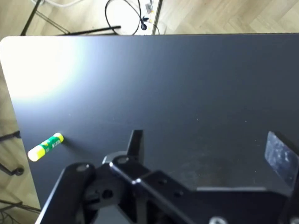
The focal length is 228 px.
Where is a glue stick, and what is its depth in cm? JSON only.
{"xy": [46, 146], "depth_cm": 64.8}
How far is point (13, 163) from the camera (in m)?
1.89
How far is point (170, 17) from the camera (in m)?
1.23
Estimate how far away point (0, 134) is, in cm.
180.8
